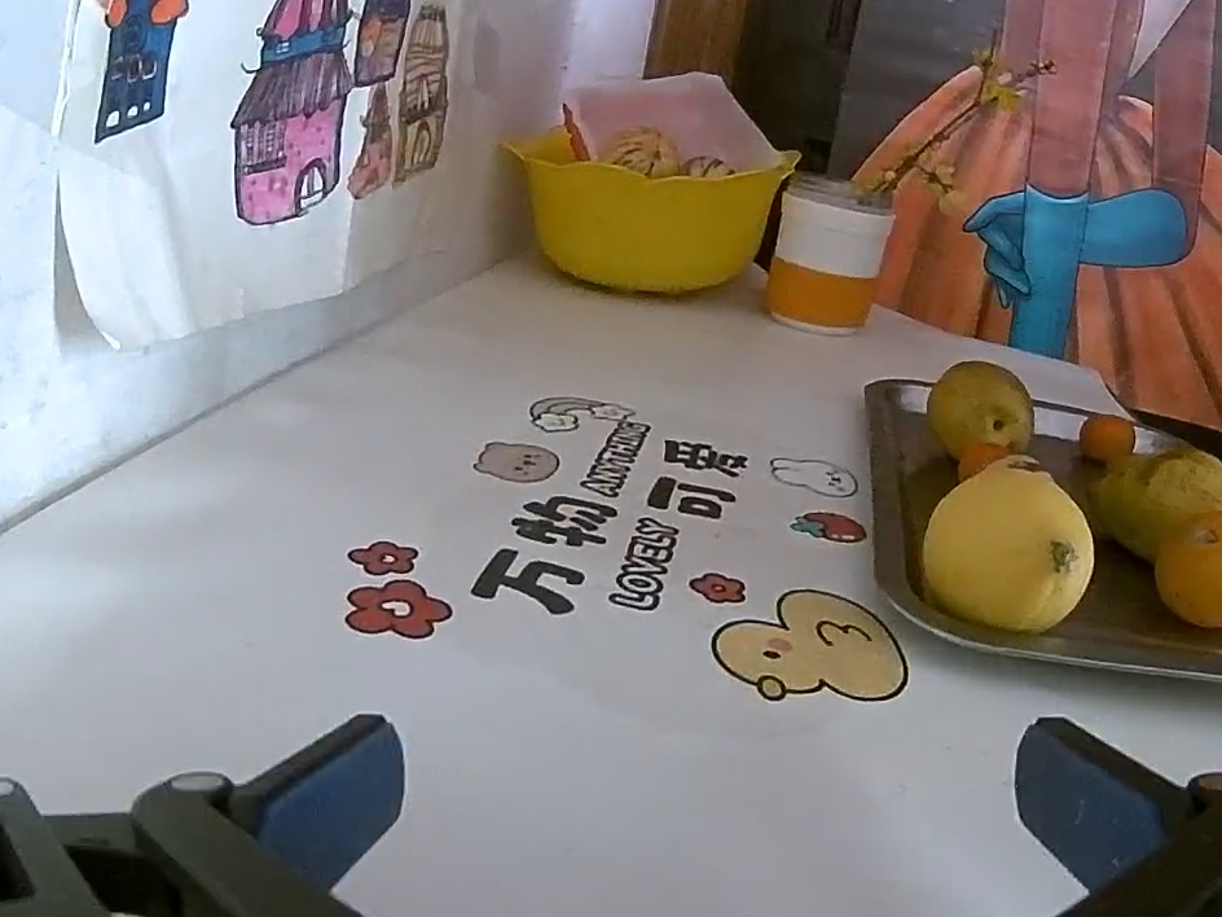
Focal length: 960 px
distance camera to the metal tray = 31 centimeters.
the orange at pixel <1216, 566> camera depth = 32 centimeters.
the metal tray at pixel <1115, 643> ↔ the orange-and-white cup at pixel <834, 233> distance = 42 centimeters.
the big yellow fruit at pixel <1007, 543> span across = 5 centimeters.
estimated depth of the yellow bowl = 63 centimeters.
